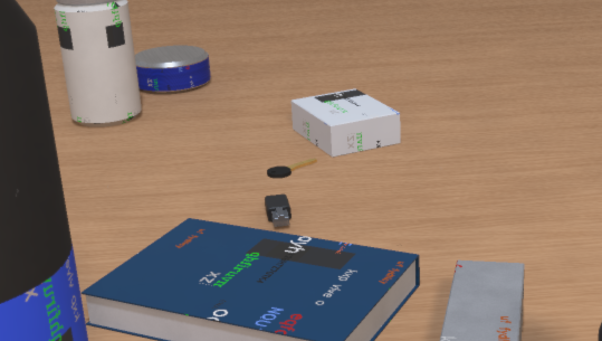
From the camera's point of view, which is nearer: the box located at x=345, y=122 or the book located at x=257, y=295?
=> The book is nearer.
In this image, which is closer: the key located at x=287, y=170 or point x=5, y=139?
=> Looks like point x=5, y=139.
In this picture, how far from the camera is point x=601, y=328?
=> Close to 39.3 cm.
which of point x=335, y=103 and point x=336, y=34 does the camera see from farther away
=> It would be point x=336, y=34.
